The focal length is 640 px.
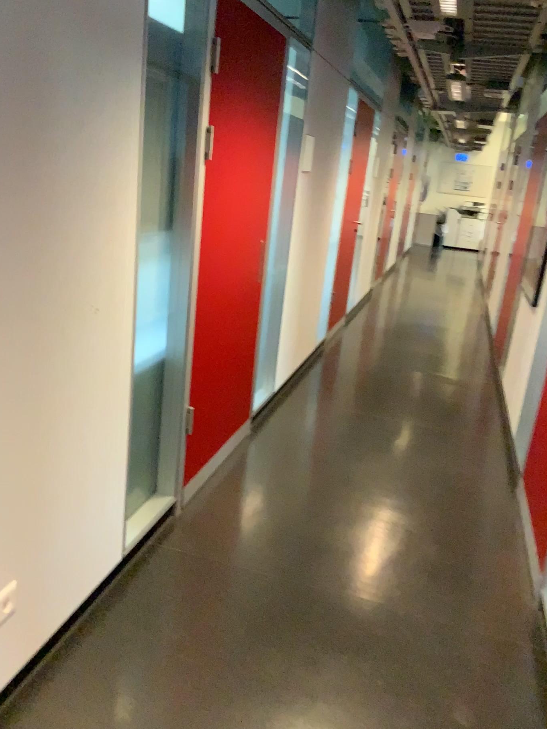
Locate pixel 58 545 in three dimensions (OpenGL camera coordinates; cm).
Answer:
(-63, -53, -189)

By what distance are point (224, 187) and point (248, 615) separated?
1.70 metres

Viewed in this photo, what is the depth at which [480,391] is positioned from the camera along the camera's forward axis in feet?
16.4

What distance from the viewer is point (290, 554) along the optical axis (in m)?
2.63

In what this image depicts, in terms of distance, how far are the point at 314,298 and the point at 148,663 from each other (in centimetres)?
330

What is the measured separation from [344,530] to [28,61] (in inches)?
86.5

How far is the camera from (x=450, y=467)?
11.8 ft

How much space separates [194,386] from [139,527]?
625mm

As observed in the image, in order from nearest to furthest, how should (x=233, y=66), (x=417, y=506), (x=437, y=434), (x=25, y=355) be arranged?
(x=25, y=355), (x=233, y=66), (x=417, y=506), (x=437, y=434)

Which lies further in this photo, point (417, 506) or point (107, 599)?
point (417, 506)

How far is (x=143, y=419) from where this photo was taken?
2541 mm

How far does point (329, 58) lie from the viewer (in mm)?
4088

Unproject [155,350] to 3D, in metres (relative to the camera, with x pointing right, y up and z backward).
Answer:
(-0.47, 0.06, -2.55)

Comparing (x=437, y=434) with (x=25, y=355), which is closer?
(x=25, y=355)

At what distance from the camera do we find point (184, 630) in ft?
7.04

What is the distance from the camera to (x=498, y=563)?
2721mm

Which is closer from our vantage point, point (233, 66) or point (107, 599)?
point (107, 599)

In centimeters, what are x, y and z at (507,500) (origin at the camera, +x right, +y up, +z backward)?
(118, -69, -326)

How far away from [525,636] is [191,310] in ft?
5.67

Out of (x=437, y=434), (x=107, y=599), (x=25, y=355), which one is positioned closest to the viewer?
(x=25, y=355)

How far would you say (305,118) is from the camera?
12.5 ft

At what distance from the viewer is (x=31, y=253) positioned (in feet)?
4.96

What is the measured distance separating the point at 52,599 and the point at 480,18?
3.19 m
